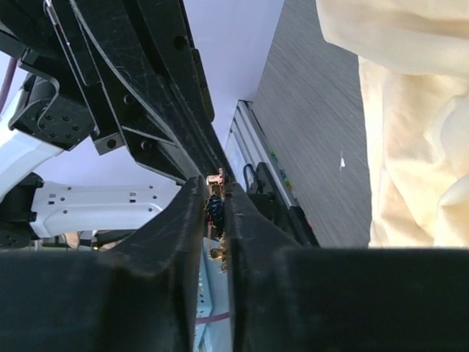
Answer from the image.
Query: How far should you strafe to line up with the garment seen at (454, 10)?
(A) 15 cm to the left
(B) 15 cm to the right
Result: (B)
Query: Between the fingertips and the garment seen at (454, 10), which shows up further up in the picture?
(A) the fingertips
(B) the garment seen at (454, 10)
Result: (B)
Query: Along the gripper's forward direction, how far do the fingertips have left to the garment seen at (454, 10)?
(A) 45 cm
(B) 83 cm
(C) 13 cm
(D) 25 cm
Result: (C)
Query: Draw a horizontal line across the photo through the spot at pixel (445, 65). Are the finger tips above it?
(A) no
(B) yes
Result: (A)
